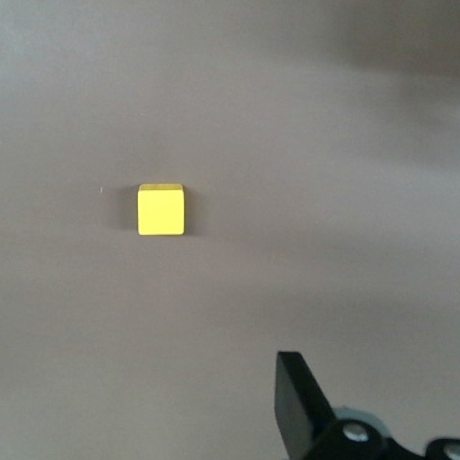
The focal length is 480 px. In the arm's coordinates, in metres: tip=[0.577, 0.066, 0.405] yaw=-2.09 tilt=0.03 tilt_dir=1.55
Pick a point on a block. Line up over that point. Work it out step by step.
Block: pixel (161, 211)
Spot straight below the gripper: (165, 200)
Error right in the image ≈ -0.006 m
Error up in the image ≈ -0.012 m
Image right, in the arm's axes = (cos(yaw), sin(yaw)) = (cos(-2.09), sin(-2.09)) = (-0.496, -0.868)
Image up, in the arm's axes = (-sin(yaw), cos(yaw)) = (0.868, -0.496)
Move = error right × image right + error up × image up = -0.006 × (-0.496, -0.868) + (-0.012) × (0.868, -0.496) = (-0.007, 0.011) m
Goal = tip + move = (0.577, 0.066) + (-0.007, 0.011) = (0.570, 0.077) m
Distance to move = √((-0.007)² + 0.011²) = 0.013 m
Already lined up (within 0.02 m)? 0.013 < 0.02, so yes
